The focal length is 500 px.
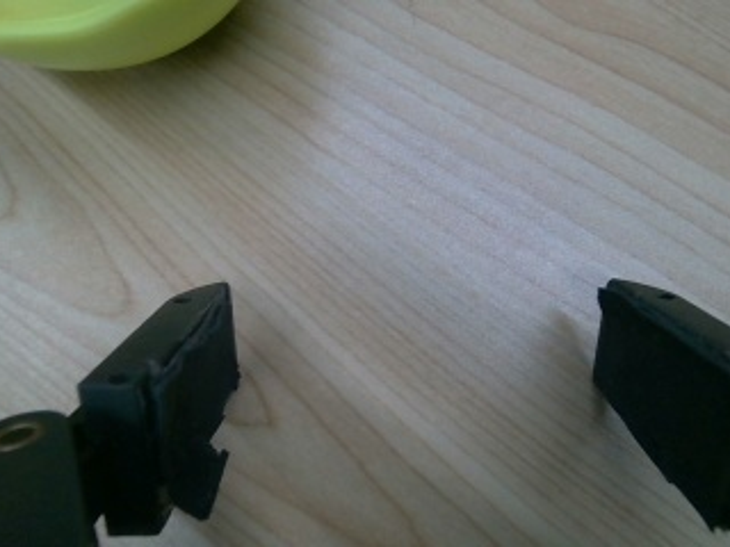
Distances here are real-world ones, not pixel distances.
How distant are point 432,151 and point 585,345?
0.055 meters

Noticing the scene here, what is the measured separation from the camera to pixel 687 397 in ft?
0.219

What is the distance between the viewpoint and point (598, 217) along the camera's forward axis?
0.369ft

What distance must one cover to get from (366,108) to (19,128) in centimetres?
8.4

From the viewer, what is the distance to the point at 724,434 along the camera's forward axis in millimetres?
61

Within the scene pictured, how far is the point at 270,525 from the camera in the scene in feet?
0.323

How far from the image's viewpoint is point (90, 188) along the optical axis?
116 mm

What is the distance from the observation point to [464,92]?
0.395ft

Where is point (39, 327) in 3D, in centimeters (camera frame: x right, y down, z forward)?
(-7.1, 1.2, 10.9)

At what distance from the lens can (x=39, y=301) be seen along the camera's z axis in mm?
110

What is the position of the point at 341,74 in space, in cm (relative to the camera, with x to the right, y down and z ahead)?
(-0.6, -4.9, 12.2)

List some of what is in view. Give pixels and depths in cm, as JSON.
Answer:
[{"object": "lime curve", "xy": [85, 30], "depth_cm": 8.1}]

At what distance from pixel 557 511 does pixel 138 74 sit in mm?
138

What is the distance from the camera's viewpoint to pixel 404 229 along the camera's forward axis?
0.369 feet
